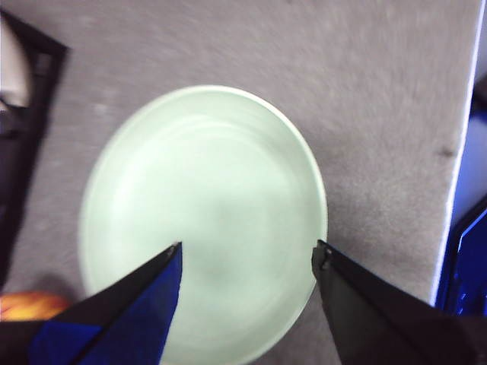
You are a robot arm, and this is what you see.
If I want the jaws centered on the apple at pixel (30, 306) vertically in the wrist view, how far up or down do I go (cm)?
11.0 cm down.
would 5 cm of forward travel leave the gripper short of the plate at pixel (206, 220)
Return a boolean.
True
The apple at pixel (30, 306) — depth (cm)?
That's 26.5 cm.
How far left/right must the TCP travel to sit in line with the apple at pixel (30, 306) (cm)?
I'd say 16.7 cm left.
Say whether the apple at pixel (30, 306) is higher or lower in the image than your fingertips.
The apple at pixel (30, 306) is lower in the image.
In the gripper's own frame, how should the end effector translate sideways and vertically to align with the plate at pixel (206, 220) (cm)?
The gripper should go 3.2 cm left and 4.7 cm down.
